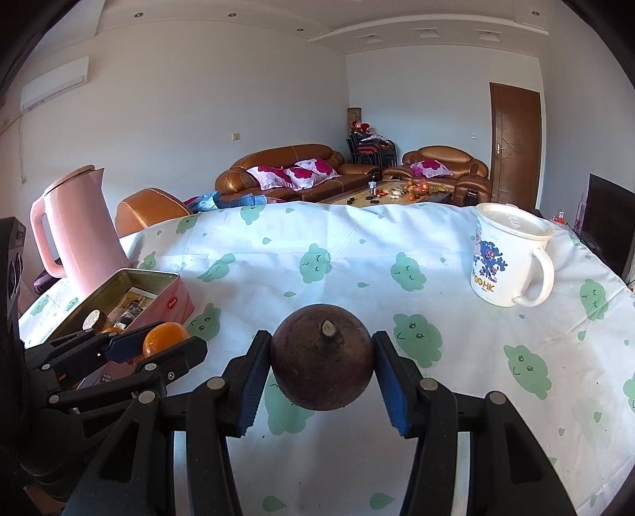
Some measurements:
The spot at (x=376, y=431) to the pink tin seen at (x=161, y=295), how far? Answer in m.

0.234 m

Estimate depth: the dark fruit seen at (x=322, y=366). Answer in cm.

9.1 cm

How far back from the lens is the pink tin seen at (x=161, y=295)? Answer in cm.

21.6 cm

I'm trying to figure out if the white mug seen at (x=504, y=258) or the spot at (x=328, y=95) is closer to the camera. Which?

the white mug seen at (x=504, y=258)

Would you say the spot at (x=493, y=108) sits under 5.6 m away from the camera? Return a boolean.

true

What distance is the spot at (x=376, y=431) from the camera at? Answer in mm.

135 mm

